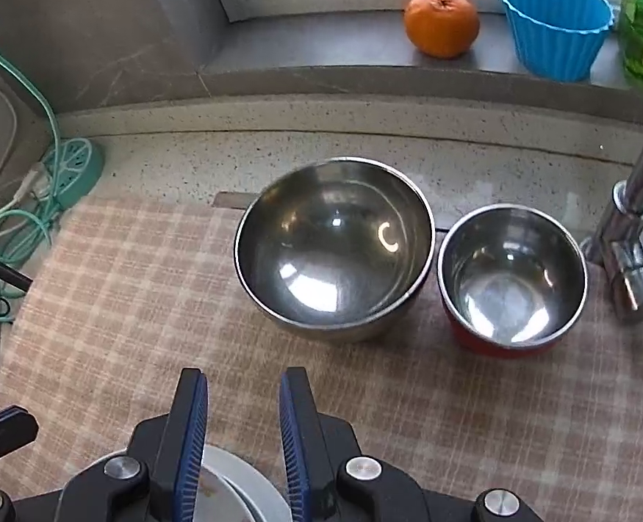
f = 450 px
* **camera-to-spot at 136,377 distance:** 0.374 metres
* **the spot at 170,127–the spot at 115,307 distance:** 0.278 metres
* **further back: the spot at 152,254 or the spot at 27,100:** the spot at 27,100
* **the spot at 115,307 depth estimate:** 0.418 metres
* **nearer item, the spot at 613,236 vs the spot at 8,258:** the spot at 613,236
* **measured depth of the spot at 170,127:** 0.573 metres
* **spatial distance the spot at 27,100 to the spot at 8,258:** 0.282 metres
